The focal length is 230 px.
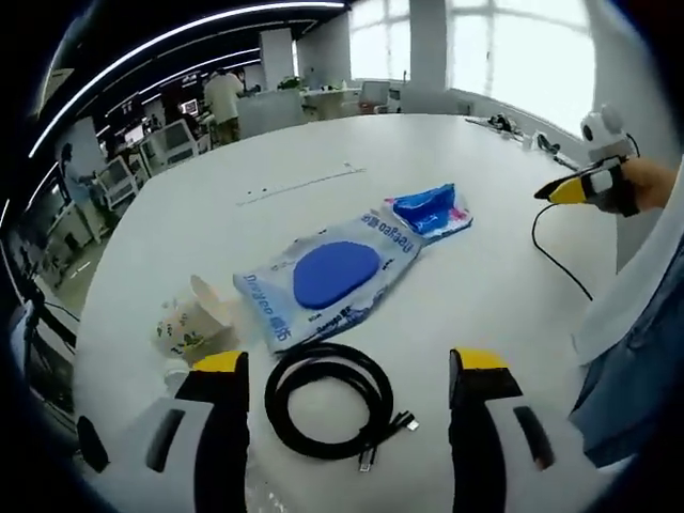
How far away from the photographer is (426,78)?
2.11 m

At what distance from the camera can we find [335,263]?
26.1cm

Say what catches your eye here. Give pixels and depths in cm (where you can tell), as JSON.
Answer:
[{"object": "blue bags", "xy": [331, 280], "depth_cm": 24.4}, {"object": "coiled cable", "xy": [326, 398]}]

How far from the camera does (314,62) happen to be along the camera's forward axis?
4040mm

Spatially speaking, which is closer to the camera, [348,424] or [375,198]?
[348,424]

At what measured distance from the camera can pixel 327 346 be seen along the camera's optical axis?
0.19 meters

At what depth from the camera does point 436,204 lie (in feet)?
1.09

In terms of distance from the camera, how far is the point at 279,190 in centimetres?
42.0

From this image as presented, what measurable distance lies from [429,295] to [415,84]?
10.578ft

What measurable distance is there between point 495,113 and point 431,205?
7.608 feet

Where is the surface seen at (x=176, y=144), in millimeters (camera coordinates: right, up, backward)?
(-1886, 1187, -1699)

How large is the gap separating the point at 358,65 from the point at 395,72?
43.26 inches

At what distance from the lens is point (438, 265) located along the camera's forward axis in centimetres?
27.0

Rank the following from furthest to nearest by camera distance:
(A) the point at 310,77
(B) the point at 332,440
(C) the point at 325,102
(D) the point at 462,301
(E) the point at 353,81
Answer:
(A) the point at 310,77
(E) the point at 353,81
(C) the point at 325,102
(D) the point at 462,301
(B) the point at 332,440

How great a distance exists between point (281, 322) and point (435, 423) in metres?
0.17

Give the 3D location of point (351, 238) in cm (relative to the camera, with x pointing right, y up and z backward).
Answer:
(0.2, 1.9, -29.3)

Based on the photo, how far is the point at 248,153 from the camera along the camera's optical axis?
0.63 meters

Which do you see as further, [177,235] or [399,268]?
[177,235]
